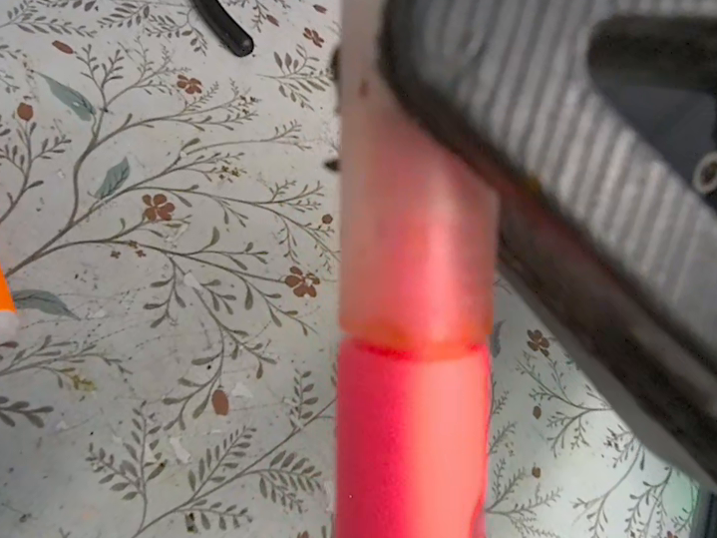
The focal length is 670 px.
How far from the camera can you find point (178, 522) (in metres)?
0.24

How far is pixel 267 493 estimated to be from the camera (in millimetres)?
267

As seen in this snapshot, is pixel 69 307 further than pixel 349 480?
Yes

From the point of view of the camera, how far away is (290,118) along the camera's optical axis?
1.336 feet

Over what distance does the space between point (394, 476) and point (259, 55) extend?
397 mm

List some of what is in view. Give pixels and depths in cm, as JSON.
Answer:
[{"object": "red-pink pen", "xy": [409, 505], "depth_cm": 6.2}, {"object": "translucent cap", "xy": [414, 236], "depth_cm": 6.0}]

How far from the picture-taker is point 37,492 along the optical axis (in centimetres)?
22.7

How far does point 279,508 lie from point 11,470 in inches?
3.74

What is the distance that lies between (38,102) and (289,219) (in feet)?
0.42

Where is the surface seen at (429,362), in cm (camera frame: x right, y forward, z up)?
(0.7, 6.1, -0.8)

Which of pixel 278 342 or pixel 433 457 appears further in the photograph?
pixel 278 342

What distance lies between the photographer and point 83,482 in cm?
23.6

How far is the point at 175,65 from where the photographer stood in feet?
1.24

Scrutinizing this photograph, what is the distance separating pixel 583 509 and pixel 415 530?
0.33 m

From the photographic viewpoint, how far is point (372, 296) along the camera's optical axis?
6.2 centimetres

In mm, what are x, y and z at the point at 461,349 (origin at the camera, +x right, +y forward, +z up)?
(10, 62, -7)

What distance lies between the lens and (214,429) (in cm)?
27.1
